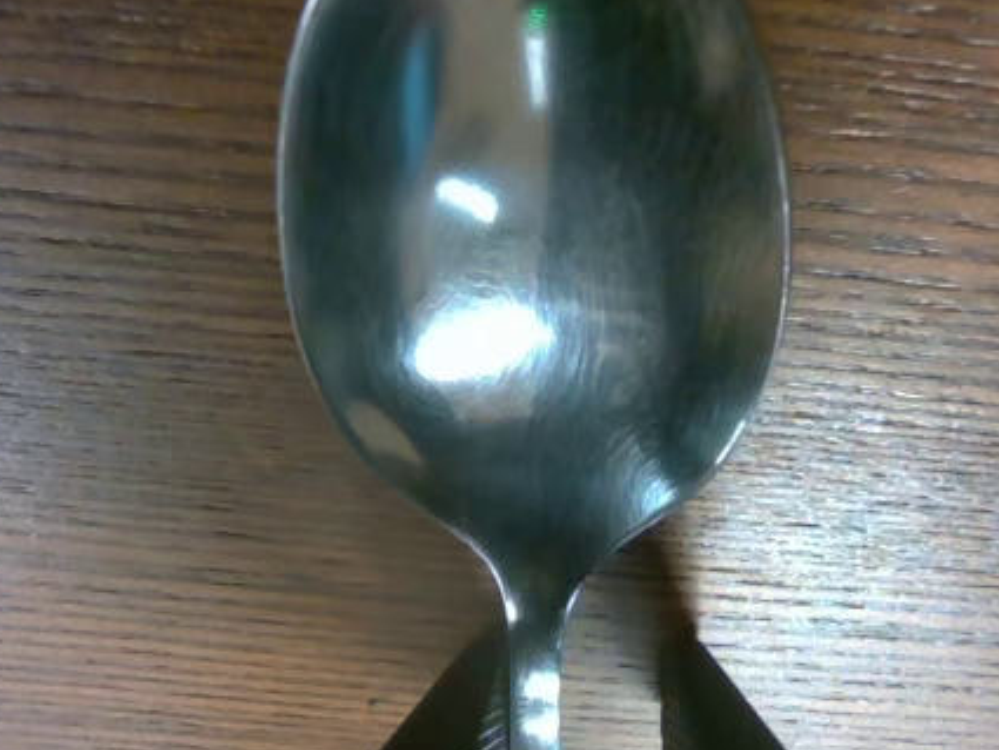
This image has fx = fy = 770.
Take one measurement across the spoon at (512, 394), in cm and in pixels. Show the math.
True size ≈ 4.5 cm
Endpoints: (325, 394), (755, 394)
Size in the image = 755 - 325 = 430 px
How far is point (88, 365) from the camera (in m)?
0.078
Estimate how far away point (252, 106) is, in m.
0.067
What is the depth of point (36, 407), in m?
0.080
